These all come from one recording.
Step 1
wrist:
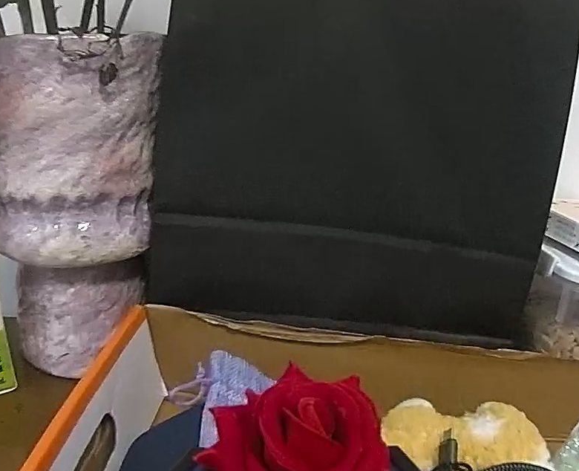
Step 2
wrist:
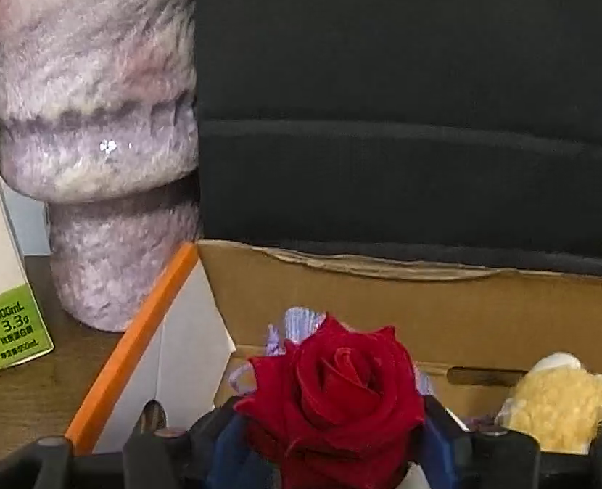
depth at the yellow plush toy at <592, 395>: 18.8 cm
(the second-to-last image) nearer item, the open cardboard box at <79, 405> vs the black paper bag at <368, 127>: The open cardboard box
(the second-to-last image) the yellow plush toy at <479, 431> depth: 26.9 cm
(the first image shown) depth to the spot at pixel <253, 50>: 31.7 cm
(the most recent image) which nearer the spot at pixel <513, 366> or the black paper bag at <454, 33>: The black paper bag at <454, 33>
